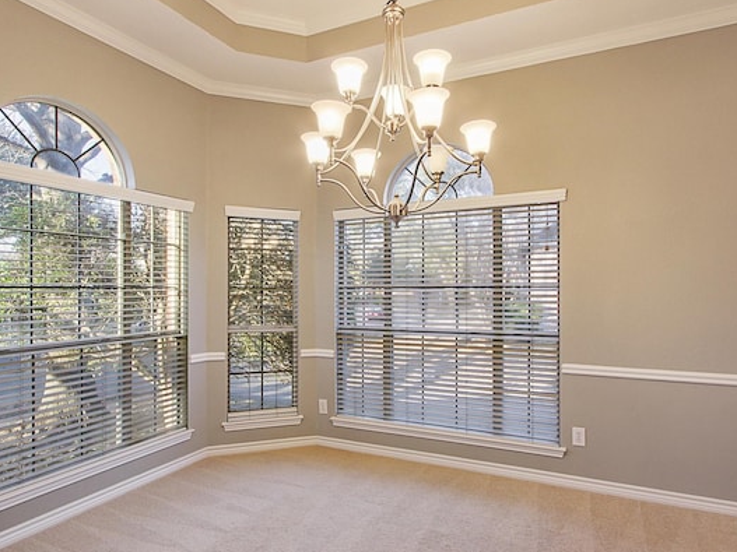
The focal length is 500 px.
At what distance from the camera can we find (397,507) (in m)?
3.01

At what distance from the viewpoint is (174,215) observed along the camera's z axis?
11.9ft

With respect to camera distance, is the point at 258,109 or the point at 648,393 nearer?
the point at 648,393

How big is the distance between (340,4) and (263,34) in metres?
0.57

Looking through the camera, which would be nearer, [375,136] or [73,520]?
[73,520]

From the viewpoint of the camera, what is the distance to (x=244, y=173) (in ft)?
13.0

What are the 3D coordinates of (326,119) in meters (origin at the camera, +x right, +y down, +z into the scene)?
(-0.18, -0.67, 2.12)

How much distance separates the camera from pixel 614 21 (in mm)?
3009

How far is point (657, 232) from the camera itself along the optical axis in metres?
3.06

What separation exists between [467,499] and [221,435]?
6.44 feet

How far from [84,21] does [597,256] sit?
11.4ft

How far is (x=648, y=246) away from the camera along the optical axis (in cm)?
309

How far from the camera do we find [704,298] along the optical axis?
9.68ft

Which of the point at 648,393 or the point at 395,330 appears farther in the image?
the point at 395,330

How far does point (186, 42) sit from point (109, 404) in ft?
7.87

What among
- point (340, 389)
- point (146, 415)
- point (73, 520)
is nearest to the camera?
point (73, 520)

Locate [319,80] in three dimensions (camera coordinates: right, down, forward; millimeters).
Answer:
(-376, -1508, 3814)

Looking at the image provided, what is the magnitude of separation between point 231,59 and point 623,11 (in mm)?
2539

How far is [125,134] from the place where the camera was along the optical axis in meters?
3.25

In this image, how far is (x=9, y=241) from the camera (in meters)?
2.64

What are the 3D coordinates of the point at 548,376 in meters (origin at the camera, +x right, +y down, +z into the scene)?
(1.23, 0.69, 3.39)

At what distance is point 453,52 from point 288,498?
313 centimetres

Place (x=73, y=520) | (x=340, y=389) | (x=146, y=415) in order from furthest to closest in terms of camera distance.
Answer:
1. (x=340, y=389)
2. (x=146, y=415)
3. (x=73, y=520)
